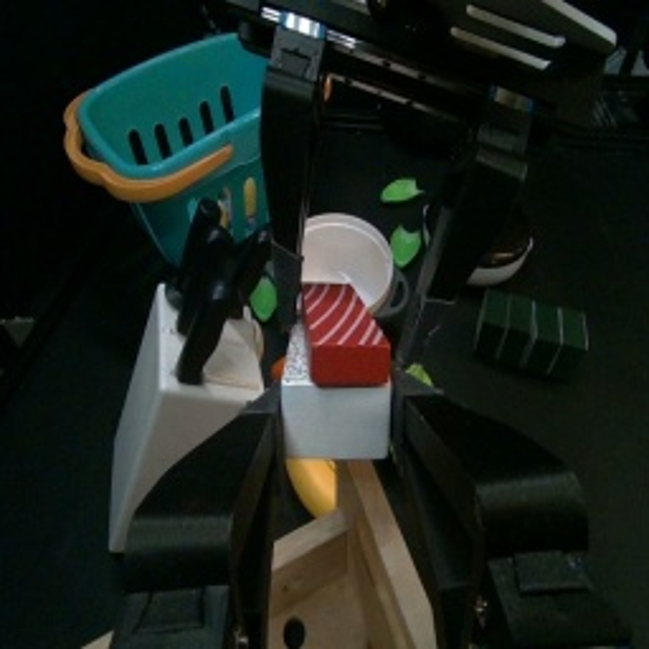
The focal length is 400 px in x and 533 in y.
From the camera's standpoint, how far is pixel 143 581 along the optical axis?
0.069 metres

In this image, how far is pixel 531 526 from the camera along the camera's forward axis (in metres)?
0.071

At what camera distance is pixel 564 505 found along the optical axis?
7.2 cm

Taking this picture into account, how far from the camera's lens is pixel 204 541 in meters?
0.070

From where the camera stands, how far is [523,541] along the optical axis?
71mm

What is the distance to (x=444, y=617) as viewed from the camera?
9.9cm

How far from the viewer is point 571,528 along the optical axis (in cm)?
7.2
